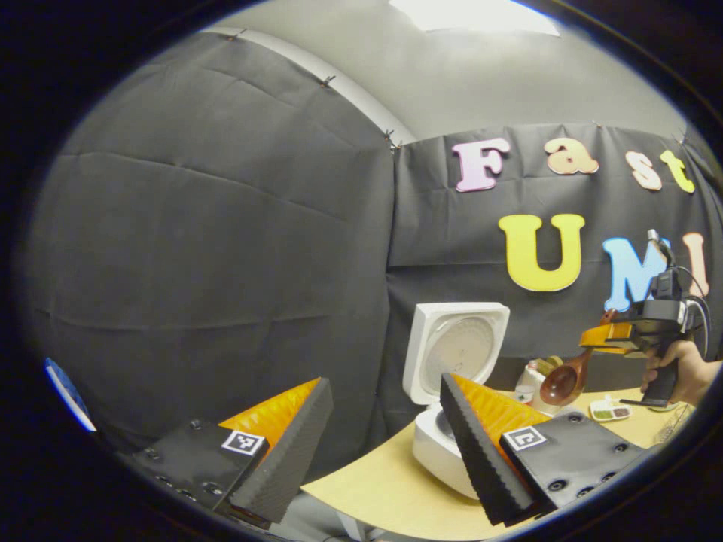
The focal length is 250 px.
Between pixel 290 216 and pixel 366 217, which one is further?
pixel 366 217

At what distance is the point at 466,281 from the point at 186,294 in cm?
96.8

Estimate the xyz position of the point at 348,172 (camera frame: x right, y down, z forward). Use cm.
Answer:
(-6.6, -49.2, 97.5)

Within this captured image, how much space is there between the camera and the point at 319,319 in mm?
810

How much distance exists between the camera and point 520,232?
0.80 metres

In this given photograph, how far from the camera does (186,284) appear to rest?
0.45m

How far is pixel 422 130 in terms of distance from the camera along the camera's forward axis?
2.69 m

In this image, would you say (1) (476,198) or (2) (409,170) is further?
(2) (409,170)

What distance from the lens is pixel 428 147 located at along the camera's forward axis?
121.4 centimetres

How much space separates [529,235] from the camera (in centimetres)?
77.1

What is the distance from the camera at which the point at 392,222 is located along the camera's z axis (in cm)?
122.3

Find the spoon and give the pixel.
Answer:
[564,382]

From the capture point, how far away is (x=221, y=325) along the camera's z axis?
52.3cm

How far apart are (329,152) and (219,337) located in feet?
2.77

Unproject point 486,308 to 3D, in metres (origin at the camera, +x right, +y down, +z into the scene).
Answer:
(0.268, 0.091, 0.461)

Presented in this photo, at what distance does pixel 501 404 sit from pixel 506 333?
0.86 meters

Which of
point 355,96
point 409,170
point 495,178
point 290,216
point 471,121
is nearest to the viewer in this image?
point 290,216

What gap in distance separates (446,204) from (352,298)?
2.177ft

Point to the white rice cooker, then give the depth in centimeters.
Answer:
(437, 444), 32.5 centimeters
